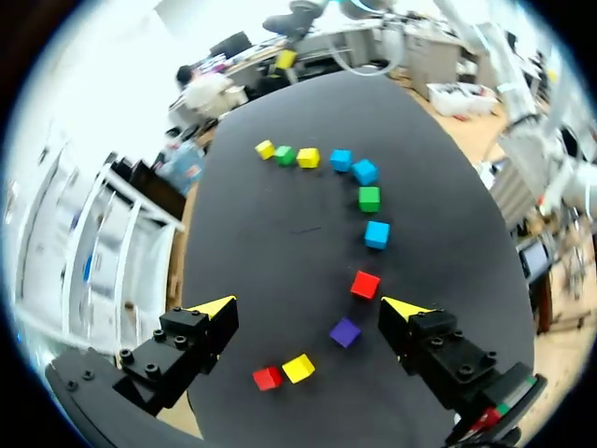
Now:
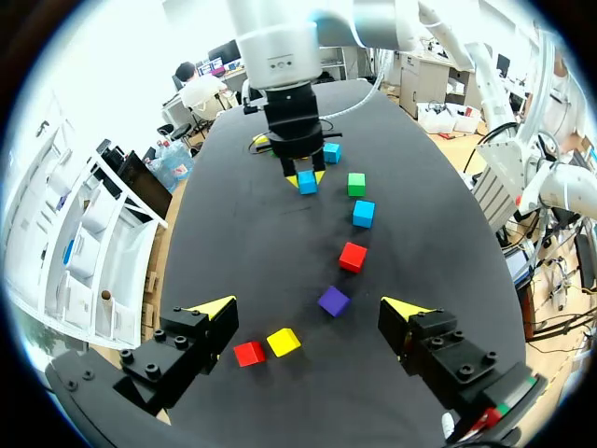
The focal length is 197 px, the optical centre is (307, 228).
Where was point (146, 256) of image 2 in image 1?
[166, 261]
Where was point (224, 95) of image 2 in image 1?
[230, 91]
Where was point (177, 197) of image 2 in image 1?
[191, 201]
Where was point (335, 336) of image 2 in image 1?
[347, 361]
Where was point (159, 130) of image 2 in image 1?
[168, 133]
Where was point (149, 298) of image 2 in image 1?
[171, 303]
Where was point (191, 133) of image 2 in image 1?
[200, 133]
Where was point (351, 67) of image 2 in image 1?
[358, 51]
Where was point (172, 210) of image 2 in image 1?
[186, 214]
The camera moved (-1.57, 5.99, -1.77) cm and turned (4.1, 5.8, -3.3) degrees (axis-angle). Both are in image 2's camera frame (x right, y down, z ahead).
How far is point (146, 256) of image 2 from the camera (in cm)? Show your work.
Match in image 1: (166, 261)
Lens distortion: too large to triangulate
Estimated depth: about 117.8 cm
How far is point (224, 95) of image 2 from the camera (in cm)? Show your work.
Match in image 1: (230, 91)
Lens distortion: too large to triangulate
Estimated depth: about 163.9 cm
